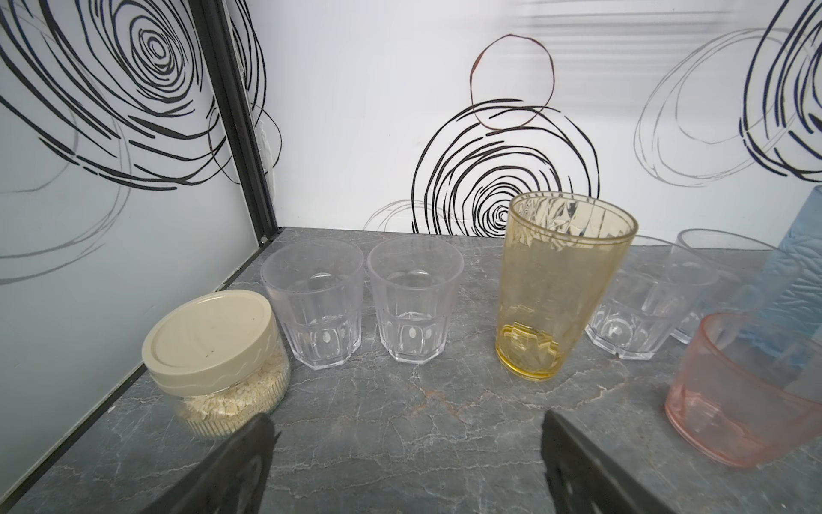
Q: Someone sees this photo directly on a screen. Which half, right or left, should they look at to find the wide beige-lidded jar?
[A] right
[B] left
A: [B] left
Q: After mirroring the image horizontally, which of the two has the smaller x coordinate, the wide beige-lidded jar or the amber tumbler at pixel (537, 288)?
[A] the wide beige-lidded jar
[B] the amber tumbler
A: [B] the amber tumbler
